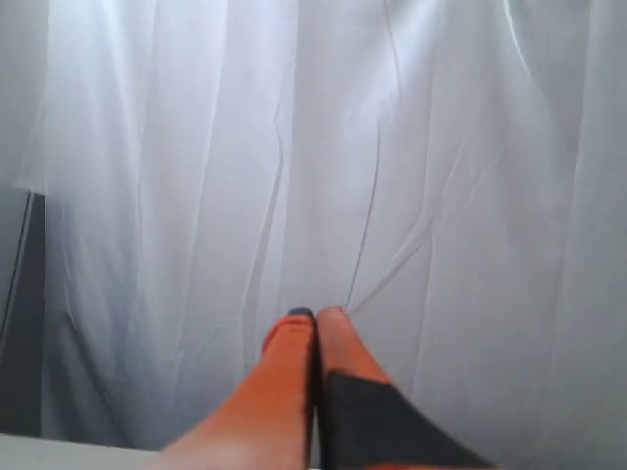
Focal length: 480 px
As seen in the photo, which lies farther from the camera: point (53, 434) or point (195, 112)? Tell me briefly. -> Point (53, 434) is the farther one.
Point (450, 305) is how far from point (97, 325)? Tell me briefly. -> It comes to 61.1 centimetres.
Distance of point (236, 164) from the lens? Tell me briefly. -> 79.2 centimetres or so.
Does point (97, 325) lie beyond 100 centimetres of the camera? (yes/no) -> no
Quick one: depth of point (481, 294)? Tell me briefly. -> Roughly 85.1 centimetres from the viewpoint.
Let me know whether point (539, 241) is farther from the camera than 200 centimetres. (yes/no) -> no
